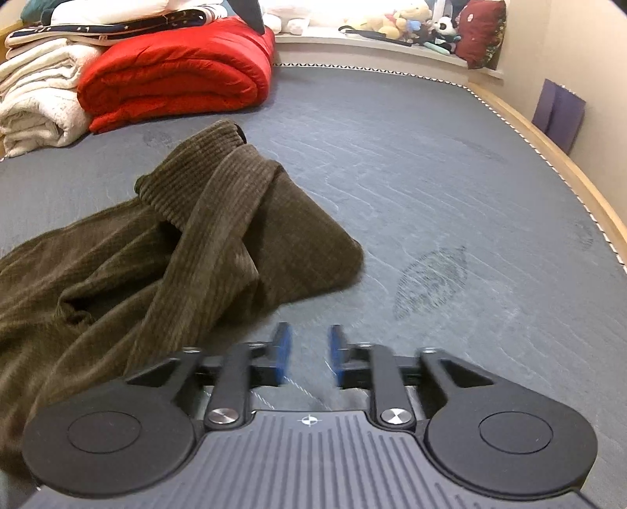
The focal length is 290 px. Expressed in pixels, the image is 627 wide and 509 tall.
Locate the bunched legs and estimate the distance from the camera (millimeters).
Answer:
[220,234], 257 millimeters

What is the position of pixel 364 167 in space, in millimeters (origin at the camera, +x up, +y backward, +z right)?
(169, -493, 95)

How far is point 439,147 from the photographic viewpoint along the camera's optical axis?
1.863ft

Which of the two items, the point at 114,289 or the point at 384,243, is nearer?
the point at 114,289

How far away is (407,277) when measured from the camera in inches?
13.30

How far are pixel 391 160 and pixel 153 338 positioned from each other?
0.49 meters

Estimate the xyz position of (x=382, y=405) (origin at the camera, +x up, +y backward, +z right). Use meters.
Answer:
(-0.033, -0.061, 0.017)

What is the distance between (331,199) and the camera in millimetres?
431

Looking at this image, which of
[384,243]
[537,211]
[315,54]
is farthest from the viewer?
[315,54]

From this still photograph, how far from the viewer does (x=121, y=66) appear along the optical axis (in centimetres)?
50.5

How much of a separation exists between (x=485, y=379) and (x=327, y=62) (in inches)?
49.10

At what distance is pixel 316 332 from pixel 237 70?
0.64 m

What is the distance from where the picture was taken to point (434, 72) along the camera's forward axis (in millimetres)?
966

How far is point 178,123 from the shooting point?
0.64 metres

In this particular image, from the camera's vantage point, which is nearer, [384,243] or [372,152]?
[384,243]

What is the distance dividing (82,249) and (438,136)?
0.76m

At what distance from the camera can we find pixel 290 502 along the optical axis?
35mm

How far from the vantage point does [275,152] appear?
52.5cm
